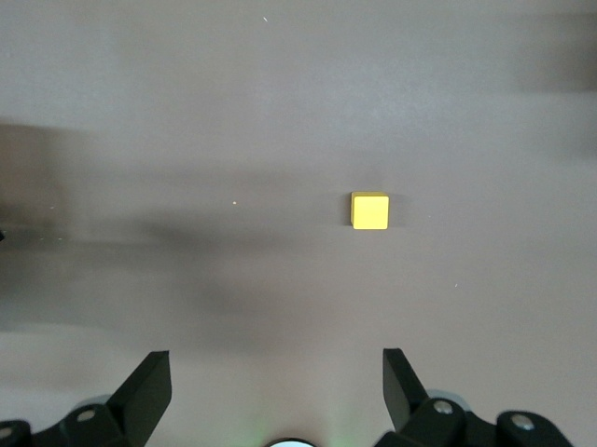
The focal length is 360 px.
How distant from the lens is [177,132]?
0.561 metres

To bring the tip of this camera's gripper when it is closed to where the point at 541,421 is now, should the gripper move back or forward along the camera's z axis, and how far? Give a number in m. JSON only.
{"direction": "back", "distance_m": 0.068}

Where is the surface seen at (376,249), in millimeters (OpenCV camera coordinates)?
(124, 40, 591)

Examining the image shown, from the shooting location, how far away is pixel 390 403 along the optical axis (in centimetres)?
13.7

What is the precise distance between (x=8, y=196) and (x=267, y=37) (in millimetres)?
503

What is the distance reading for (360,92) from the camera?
1.748 feet

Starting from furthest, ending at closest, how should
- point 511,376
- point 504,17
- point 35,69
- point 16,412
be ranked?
point 16,412
point 511,376
point 35,69
point 504,17

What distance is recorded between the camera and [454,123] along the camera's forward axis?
1.759ft

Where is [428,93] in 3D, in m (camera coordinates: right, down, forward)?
(0.188, -0.193, 0.528)

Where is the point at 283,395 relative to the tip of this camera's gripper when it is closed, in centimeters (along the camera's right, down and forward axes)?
(-2.2, 25.9, 50.8)

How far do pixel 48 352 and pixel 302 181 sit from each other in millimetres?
581

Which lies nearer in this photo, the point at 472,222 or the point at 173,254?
the point at 472,222

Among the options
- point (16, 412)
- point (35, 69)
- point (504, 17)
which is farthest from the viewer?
point (16, 412)

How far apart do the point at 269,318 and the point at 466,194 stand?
0.387 metres

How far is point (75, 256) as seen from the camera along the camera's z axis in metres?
0.623

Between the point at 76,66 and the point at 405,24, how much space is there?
49.3 cm

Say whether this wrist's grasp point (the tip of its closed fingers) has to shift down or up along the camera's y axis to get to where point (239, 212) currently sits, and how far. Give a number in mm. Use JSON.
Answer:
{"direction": "up", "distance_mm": 80}

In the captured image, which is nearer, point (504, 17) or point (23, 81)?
point (504, 17)

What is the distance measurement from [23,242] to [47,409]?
0.348m

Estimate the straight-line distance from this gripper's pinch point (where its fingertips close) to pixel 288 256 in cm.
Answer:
43.9

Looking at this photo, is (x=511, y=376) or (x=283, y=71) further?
(x=511, y=376)

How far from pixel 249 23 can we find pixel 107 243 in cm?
42.3

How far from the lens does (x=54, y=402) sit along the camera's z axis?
705 mm

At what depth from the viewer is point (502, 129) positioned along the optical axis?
535 millimetres

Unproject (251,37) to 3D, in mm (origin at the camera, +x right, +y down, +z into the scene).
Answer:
(-72, -273, 522)

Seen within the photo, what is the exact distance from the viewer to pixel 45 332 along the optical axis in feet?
2.184

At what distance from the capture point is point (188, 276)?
0.621m
